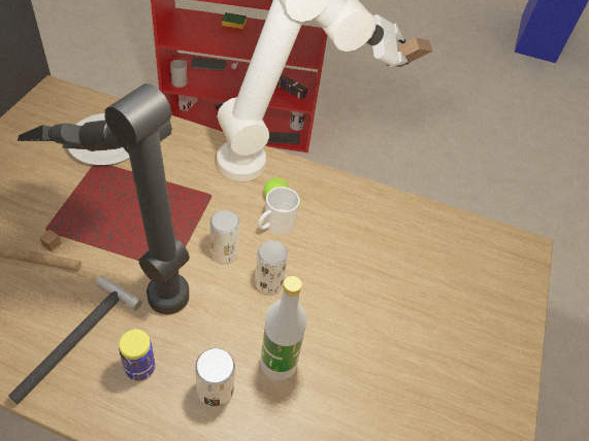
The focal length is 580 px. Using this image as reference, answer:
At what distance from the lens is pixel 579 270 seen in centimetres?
240.8

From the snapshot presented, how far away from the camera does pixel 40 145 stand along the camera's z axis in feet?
5.029

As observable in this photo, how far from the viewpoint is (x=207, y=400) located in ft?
3.650

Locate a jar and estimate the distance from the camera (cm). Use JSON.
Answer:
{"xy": [136, 354], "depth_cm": 107.2}

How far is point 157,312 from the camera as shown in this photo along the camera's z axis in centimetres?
125.3

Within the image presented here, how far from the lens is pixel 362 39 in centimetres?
131.7

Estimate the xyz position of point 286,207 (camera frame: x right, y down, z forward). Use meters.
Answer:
(-0.022, -0.033, 1.462)

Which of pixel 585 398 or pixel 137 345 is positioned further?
pixel 585 398

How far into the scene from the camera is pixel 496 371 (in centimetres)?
125.3

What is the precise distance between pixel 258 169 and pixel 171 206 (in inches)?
9.69

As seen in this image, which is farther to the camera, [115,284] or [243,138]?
[243,138]

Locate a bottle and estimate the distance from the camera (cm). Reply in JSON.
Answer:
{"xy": [284, 333], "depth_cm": 104.0}

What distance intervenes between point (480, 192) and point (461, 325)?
1443mm

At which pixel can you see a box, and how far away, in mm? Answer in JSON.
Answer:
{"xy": [414, 49], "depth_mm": 1448}

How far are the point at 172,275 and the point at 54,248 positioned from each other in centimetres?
34.6

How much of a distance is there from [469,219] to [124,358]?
923 mm

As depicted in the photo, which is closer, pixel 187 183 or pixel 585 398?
pixel 187 183

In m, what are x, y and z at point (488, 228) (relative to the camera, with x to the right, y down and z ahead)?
(0.493, 0.019, 1.507)

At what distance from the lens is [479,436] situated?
116.0 centimetres

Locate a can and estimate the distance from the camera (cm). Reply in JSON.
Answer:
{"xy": [270, 267], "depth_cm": 122.6}

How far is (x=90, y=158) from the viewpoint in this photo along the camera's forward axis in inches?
59.20
